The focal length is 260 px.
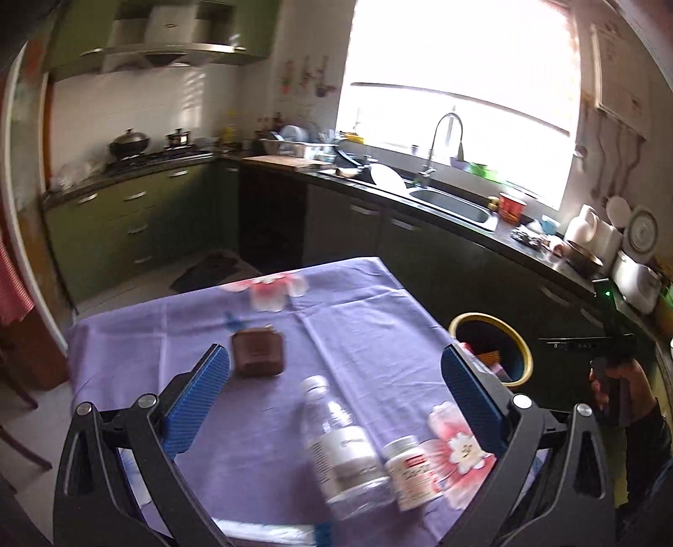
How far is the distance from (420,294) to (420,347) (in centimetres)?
60.4

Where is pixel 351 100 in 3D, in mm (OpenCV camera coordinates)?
(123, -1190, 1461)

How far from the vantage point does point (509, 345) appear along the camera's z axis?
1.745 feet

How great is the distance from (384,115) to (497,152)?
728mm

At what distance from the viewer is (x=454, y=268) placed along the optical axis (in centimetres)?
84.6

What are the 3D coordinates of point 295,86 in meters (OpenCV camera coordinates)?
(-0.290, -1.439, 1.561)

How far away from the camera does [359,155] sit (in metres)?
1.483

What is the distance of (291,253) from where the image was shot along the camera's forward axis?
139.0 cm

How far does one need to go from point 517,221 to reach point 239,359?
4.185ft

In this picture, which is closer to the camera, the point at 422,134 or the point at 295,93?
the point at 422,134

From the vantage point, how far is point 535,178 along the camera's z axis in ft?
3.140

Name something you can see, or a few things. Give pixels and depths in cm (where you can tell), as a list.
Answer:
- purple floral tablecloth [189,336]: 35.3 cm
- clear plastic bottle [340,446]
- small white pill bottle [410,473]: 19.4 cm

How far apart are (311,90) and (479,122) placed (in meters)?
1.169

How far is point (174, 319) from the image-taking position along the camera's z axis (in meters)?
0.364

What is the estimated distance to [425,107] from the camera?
1.206 metres

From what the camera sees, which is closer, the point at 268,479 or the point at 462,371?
the point at 462,371

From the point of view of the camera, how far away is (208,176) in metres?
1.542

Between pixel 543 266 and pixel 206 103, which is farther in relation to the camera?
pixel 206 103
